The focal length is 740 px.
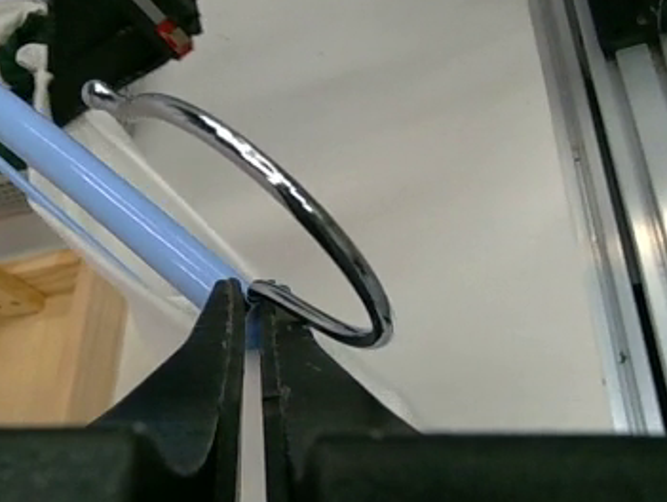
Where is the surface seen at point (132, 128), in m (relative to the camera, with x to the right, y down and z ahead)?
(-0.208, -0.126, 0.744)

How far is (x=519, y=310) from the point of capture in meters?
0.50

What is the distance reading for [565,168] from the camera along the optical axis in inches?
21.06

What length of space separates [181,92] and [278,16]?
0.12 metres

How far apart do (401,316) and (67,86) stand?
280 mm

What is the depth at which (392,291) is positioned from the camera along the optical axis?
54.2 centimetres

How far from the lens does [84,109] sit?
375 millimetres

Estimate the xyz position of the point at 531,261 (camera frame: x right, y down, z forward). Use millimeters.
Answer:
(132, 6, 512)

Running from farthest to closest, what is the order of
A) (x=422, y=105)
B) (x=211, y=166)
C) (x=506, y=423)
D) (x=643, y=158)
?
(x=211, y=166), (x=422, y=105), (x=643, y=158), (x=506, y=423)

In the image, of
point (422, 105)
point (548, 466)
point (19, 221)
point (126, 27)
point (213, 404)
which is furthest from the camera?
point (19, 221)

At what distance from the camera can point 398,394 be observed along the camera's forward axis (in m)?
0.50

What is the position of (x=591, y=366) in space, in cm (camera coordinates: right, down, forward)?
(15.6, 6.9, 46.7)

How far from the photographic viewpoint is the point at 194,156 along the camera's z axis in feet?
2.25

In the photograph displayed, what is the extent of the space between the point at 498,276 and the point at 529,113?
135 mm

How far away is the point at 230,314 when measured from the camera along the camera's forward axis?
123mm

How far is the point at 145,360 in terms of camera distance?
1.971 ft

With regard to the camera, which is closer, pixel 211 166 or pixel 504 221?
pixel 504 221

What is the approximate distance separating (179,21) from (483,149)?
0.987ft

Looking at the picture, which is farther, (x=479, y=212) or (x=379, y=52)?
(x=379, y=52)

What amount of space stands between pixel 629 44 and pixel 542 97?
0.07m

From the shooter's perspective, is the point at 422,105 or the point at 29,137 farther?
the point at 422,105

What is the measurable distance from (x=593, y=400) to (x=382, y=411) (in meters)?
0.41

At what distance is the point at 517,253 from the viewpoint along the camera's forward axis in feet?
1.70
